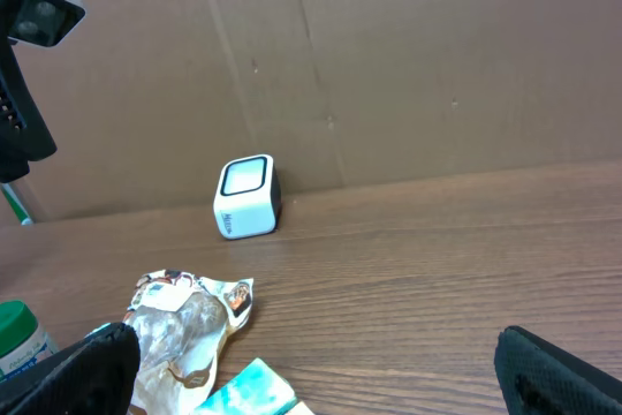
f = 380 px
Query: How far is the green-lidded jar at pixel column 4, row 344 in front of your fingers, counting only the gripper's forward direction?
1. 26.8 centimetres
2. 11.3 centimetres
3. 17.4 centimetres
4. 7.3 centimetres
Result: 3.
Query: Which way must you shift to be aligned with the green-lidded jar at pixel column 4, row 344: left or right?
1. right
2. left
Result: 2.
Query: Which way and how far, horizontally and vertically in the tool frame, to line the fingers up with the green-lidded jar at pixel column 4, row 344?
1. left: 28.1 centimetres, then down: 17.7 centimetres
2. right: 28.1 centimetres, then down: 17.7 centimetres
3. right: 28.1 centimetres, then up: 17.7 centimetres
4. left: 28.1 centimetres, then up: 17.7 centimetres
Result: 1.
